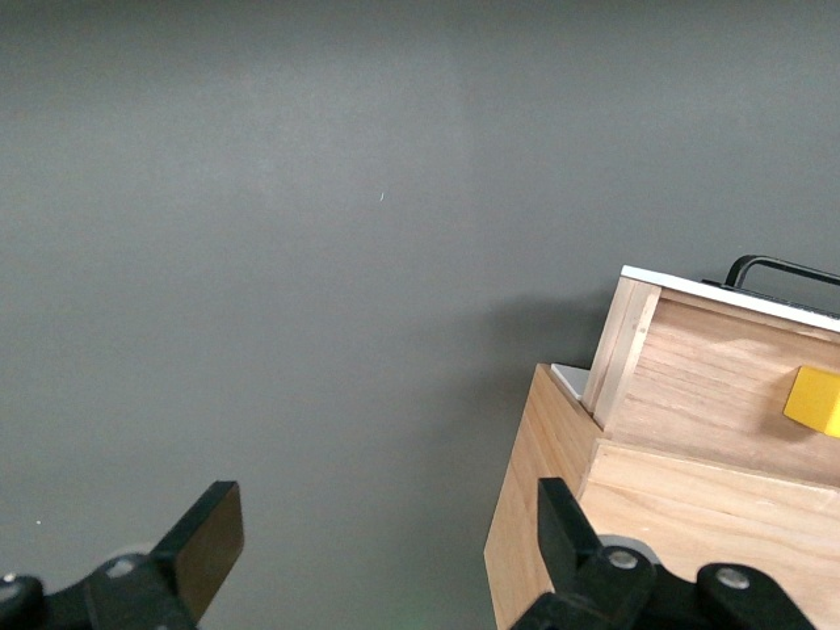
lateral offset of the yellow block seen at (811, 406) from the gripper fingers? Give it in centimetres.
Lining my fingers up with the yellow block seen at (811, 406) takes a sideways move of 34.4 centimetres right.

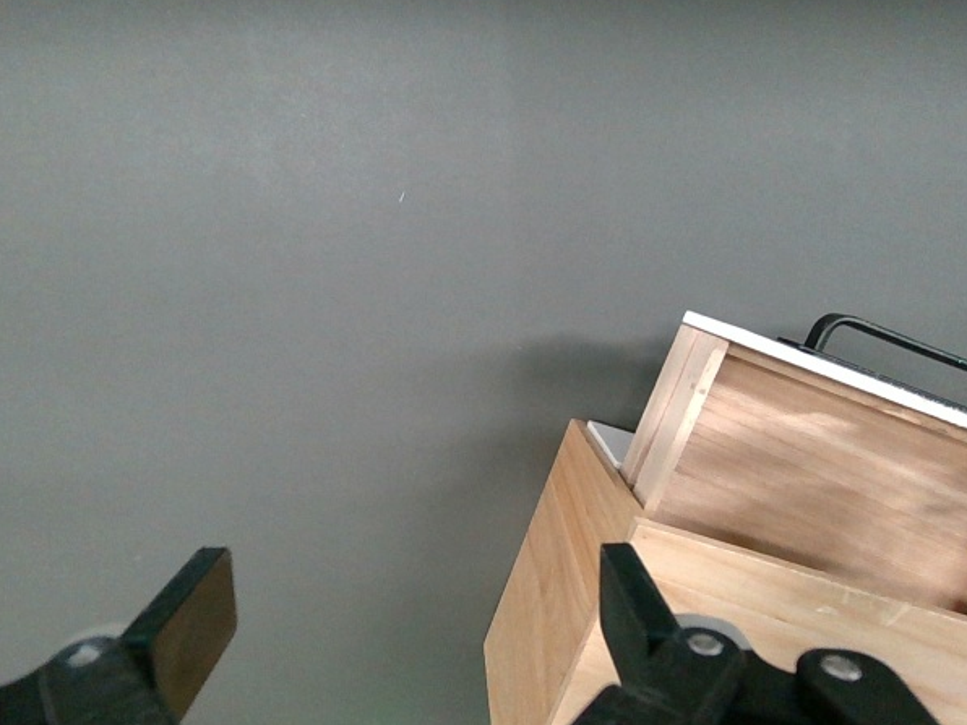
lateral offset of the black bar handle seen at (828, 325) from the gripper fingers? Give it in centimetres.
Lining my fingers up with the black bar handle seen at (828, 325) takes a sideways move of 25.7 centimetres right.

